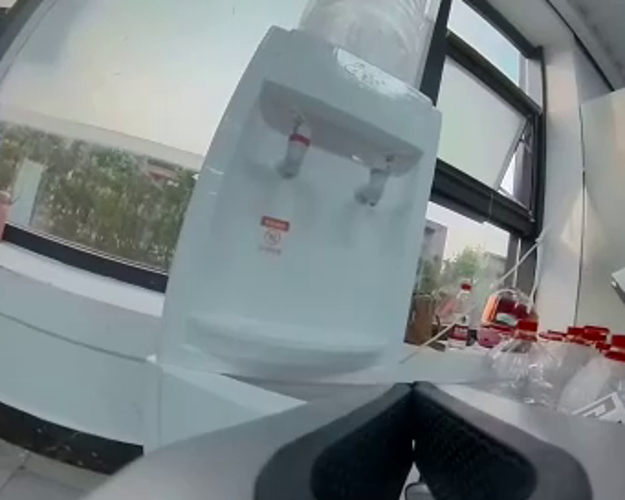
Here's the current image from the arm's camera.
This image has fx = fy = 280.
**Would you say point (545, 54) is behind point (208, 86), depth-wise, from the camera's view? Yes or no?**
Yes.

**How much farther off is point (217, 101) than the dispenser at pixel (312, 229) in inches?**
Approximately 22.0 inches.

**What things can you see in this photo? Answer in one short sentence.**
I can see a water dispenser, windows with greenery outside, some bottles with red caps, and the dark gripper jaws.

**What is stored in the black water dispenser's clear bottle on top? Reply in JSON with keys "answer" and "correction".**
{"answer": "probably water, though the contents can't be confirmed", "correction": "the dispenser is white, not black"}

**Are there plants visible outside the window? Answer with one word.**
Yes

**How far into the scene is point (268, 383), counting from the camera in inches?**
Roughly 12.3 inches.

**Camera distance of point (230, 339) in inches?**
Roughly 11.5 inches from the viewpoint.

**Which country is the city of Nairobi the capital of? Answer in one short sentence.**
Nairobi is the capital of Kenya.

